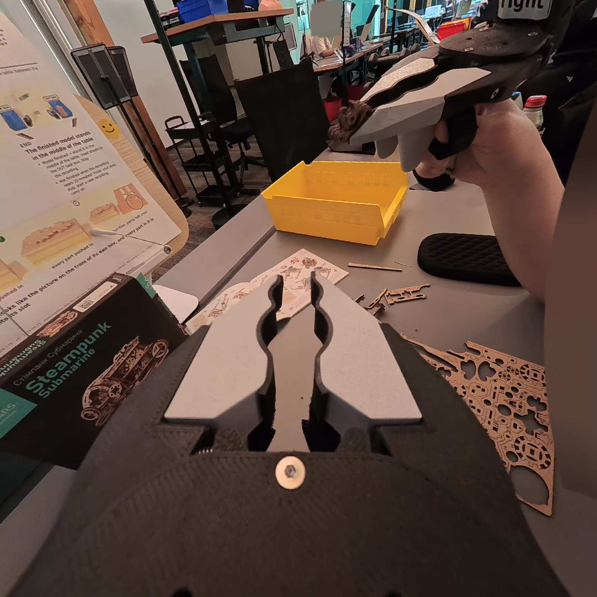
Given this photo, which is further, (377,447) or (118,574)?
(377,447)

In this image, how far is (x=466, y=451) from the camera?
5.7 cm

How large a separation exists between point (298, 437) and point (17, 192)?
43.6 cm

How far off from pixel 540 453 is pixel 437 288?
254 millimetres

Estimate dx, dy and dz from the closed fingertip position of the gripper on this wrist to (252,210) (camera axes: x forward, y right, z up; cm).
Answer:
(62.1, -14.3, 25.6)

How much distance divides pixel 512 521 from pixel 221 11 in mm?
2683

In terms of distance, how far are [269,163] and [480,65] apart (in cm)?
97.1

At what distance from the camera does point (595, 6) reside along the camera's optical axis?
1.04 metres

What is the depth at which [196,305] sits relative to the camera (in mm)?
502

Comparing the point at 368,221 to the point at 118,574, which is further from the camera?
the point at 368,221

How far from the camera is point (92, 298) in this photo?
0.28m

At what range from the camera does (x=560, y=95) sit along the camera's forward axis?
1298mm

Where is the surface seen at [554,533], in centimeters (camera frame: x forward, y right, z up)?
(22.3, 22.8, -20.9)

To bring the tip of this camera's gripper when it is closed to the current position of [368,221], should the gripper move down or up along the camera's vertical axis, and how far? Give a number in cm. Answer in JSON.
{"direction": "up", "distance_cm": 14.2}

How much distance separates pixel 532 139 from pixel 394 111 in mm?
160

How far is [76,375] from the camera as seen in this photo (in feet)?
0.88

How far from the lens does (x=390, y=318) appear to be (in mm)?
412

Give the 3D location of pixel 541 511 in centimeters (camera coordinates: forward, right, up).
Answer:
(23.1, 22.4, -19.7)

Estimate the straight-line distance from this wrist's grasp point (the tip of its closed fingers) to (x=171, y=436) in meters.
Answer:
0.11

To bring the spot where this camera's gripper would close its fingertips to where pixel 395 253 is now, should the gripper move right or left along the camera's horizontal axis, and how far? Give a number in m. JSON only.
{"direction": "right", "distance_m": 0.203}

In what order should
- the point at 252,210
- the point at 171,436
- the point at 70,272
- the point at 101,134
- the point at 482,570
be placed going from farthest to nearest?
the point at 252,210, the point at 101,134, the point at 70,272, the point at 171,436, the point at 482,570

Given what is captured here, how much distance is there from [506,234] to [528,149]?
118mm

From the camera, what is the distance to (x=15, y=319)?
11.10 inches

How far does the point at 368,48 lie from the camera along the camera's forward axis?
393.5 centimetres

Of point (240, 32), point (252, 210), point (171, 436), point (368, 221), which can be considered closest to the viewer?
point (171, 436)

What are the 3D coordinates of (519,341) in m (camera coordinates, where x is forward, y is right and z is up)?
(0.350, 0.309, -0.061)

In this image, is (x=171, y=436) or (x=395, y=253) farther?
(x=395, y=253)
